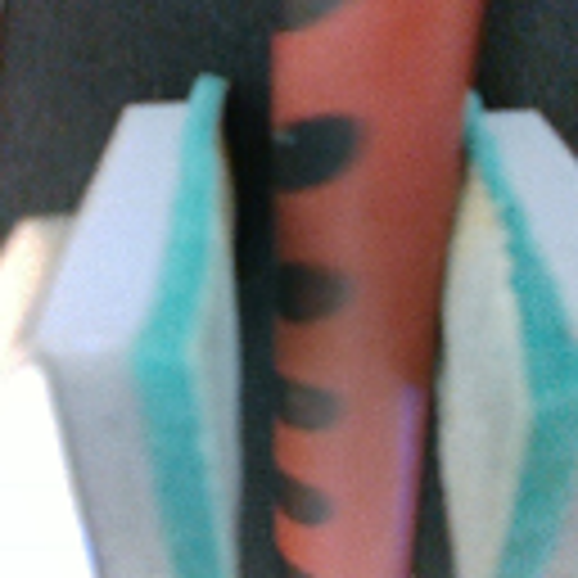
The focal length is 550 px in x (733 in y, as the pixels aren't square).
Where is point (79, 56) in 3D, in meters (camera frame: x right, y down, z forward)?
(-0.024, -0.020, 0.063)

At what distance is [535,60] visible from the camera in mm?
63

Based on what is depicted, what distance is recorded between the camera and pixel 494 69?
6.4 cm

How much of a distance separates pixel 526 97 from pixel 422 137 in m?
0.021

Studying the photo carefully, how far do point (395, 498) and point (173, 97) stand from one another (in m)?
0.046

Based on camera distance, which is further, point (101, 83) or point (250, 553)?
point (250, 553)

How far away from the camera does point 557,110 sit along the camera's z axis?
6.5 centimetres

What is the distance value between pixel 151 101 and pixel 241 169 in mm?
12

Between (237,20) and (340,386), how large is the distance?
0.109 feet

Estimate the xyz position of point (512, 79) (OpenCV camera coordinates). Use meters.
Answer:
(0.026, -0.019, 0.064)

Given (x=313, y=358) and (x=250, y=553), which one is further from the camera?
(x=250, y=553)

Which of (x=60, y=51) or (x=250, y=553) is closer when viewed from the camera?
(x=60, y=51)

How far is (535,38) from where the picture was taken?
62mm

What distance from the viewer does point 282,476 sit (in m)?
0.075

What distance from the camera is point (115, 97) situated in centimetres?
6.5

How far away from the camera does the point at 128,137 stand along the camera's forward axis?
55mm

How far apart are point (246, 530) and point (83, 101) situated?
0.054 m

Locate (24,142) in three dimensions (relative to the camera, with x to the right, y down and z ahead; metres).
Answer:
(-0.032, -0.014, 0.067)

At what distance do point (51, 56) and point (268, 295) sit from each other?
0.110 ft

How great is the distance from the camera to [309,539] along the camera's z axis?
0.239 feet

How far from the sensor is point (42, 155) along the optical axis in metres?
0.068
